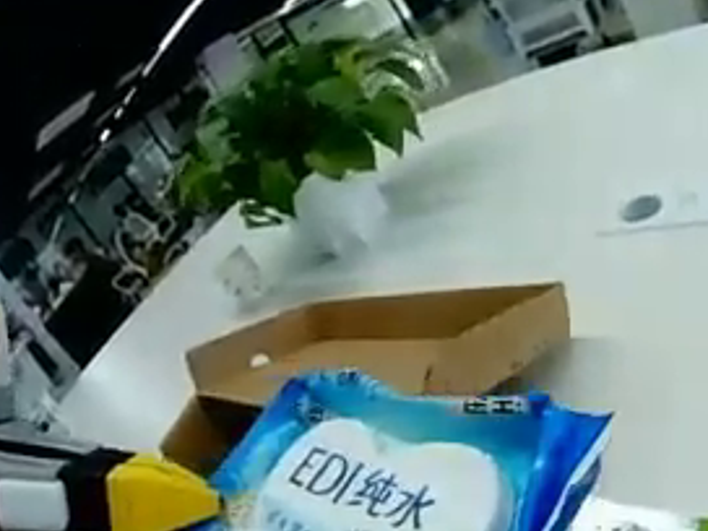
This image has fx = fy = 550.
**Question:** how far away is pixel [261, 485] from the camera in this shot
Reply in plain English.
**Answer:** Depth: 20.4 cm.

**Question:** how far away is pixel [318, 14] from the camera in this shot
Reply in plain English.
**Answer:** Depth: 567.7 cm.

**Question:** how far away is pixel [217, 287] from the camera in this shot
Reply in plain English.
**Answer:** Depth: 115.7 cm.

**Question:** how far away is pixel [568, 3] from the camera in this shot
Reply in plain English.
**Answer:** Depth: 278.7 cm.

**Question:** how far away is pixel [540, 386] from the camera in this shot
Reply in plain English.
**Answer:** Depth: 35.1 cm.

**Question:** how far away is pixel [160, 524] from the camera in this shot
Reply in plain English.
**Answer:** Depth: 19.4 cm.

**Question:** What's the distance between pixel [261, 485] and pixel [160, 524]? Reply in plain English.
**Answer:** Approximately 4.7 cm.

